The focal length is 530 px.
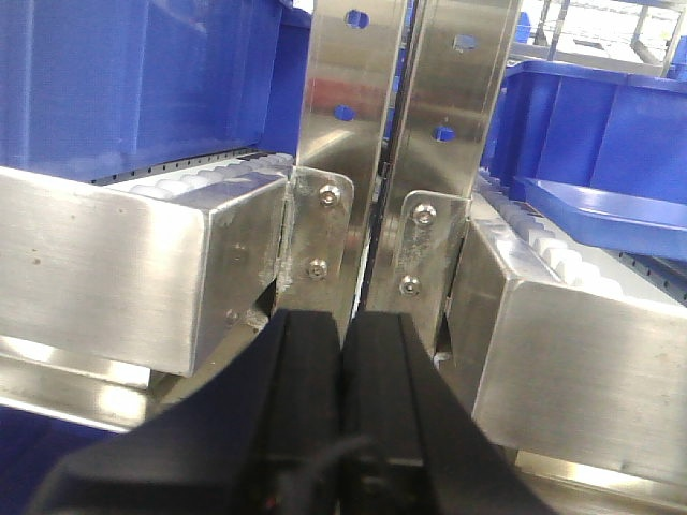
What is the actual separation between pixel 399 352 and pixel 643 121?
0.659 meters

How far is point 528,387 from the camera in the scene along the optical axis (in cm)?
19.5

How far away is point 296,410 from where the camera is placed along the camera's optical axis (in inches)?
3.14

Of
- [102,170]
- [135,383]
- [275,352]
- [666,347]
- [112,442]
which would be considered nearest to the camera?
[112,442]

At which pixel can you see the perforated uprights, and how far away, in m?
(429, 129), 0.295 m

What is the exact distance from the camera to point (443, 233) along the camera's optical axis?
30.6 centimetres

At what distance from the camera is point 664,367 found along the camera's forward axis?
0.188 m

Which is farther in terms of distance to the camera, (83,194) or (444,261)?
(444,261)

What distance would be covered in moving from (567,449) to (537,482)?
8.0 cm

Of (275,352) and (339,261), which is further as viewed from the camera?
(339,261)

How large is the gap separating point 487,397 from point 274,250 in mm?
161

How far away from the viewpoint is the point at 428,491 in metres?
0.062

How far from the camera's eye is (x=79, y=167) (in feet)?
1.042

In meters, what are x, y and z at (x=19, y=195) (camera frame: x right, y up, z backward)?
(-0.114, 0.014, -0.196)

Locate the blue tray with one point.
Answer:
[612, 214]

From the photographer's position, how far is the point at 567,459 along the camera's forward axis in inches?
7.62

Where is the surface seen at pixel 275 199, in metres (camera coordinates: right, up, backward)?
(-0.031, 0.019, -0.298)

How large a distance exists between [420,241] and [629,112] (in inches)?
18.02

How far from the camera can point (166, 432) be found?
0.217 ft
